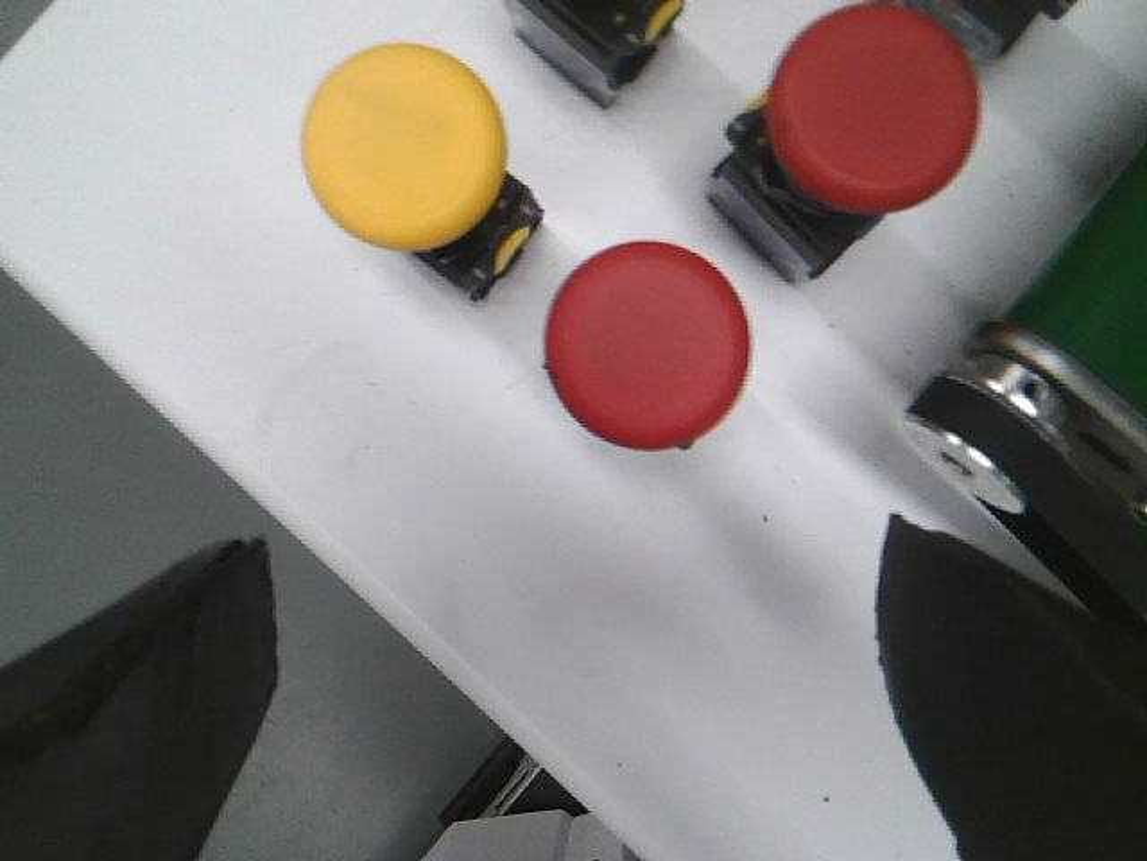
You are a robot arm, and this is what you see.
- Suppose a gust pushed the red button seen at (647, 332) leftward in the camera's view. Would that bring it nearer to the yellow button seen at (404, 135) side to side?
- yes
- If the robot grabbed the yellow button seen at (404, 135) when it meant to grab the red button seen at (647, 332), did it err to the right or left?
- left
